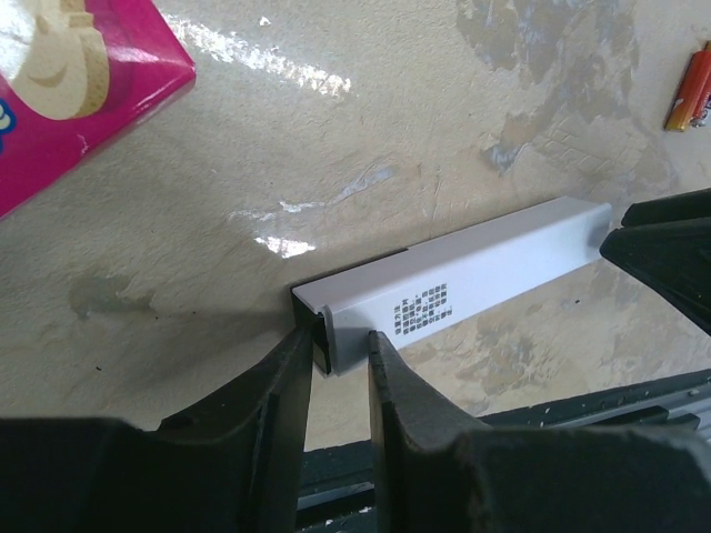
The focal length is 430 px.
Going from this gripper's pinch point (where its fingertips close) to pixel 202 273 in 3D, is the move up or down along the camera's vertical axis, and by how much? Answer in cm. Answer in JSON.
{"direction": "up", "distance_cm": 2.3}

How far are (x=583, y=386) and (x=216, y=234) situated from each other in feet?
0.949

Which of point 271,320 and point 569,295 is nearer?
point 271,320

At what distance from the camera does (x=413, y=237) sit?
0.178m

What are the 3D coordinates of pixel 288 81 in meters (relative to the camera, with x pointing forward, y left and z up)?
(0.131, 0.023, 0.057)

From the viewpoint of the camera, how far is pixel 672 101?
24.9 centimetres

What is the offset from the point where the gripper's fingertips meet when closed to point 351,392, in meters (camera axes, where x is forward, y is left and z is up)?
(0.040, -0.003, -0.029)

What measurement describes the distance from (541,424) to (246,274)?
25.5 centimetres

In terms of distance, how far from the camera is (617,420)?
0.377 meters

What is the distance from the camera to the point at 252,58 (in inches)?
4.85

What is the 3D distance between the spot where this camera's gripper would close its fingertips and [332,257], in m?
0.032

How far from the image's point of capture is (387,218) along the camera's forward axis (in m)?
0.167

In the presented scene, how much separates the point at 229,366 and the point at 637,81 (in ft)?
0.800

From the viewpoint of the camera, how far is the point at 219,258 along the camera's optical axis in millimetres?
137

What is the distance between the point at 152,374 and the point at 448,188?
130 mm

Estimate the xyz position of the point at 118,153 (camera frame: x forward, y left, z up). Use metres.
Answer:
(0.113, 0.065, 0.031)

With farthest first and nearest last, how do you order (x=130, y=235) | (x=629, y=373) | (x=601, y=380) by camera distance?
1. (x=629, y=373)
2. (x=601, y=380)
3. (x=130, y=235)

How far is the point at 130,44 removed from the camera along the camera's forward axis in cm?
7.4

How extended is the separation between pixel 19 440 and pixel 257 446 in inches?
1.77

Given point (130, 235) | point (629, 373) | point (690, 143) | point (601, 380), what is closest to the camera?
point (130, 235)

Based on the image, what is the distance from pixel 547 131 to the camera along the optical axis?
200mm

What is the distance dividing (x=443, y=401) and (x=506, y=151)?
0.137 metres

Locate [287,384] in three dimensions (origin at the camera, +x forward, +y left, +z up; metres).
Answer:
(0.101, 0.018, -0.027)

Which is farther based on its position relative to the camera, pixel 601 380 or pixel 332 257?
pixel 601 380

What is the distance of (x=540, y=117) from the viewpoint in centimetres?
19.4

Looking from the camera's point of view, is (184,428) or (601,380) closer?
(184,428)

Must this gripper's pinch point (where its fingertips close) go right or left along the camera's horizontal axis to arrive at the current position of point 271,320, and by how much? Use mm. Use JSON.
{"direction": "left", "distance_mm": 24}
